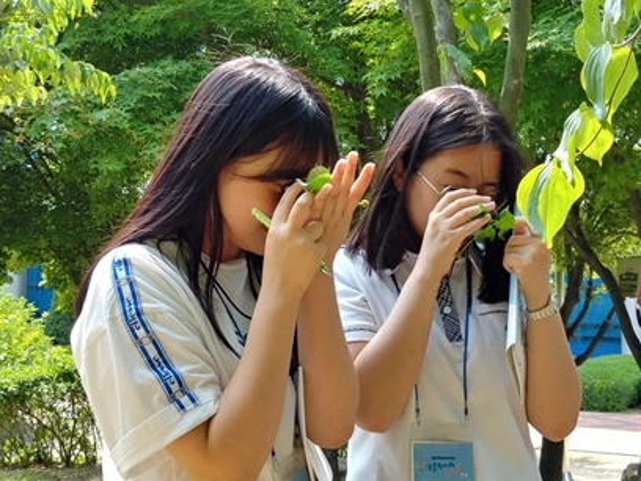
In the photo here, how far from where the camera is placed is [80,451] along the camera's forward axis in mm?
9589

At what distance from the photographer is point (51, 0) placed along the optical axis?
5.76 meters

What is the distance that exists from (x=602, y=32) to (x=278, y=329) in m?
0.54

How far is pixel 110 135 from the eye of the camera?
305 inches

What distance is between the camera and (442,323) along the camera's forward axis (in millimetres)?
1968

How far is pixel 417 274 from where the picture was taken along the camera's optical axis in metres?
1.83

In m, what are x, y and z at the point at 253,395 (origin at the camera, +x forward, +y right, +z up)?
(1.39, -0.08, -0.19)

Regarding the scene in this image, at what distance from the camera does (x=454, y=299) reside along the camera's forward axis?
200 centimetres

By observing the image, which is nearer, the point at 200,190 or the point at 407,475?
the point at 200,190

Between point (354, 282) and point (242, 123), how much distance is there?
54 centimetres

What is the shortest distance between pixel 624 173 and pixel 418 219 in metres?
5.76

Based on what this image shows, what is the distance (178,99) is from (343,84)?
1.42 meters

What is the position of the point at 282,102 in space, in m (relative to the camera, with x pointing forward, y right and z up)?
(1.59, -0.06, 0.20)

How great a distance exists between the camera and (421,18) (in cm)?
297

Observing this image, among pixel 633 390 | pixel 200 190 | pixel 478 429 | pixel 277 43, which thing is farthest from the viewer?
pixel 633 390

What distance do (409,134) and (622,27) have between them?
75cm

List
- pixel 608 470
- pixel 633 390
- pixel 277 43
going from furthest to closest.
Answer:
pixel 633 390 > pixel 608 470 > pixel 277 43

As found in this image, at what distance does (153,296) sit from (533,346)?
757 millimetres

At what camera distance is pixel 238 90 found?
1.60m

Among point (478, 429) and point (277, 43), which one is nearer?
point (478, 429)

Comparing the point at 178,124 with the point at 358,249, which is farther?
the point at 358,249

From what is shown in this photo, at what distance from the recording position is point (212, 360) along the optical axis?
1.49 m

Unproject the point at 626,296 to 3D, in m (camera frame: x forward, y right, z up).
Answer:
(8.15, 2.26, -0.41)
